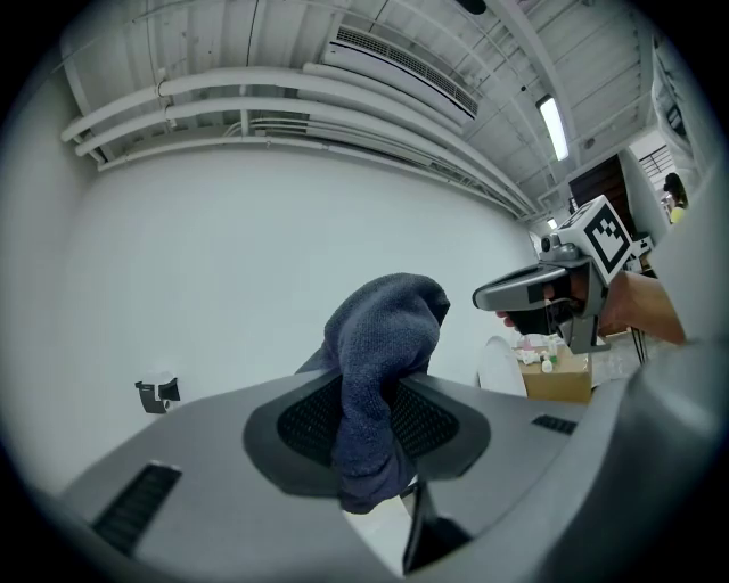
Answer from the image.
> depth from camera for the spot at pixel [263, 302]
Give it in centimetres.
Approximately 71.6 centimetres.
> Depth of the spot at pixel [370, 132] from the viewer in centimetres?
Approximately 102.7 centimetres.
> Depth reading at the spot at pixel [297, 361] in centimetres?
Approximately 71.3 centimetres.
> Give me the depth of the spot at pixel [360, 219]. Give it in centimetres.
Approximately 105.6 centimetres.
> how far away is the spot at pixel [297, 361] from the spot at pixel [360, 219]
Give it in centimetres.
Approximately 89.4 centimetres.
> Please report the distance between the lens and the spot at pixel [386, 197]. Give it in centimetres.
Approximately 121.5 centimetres.
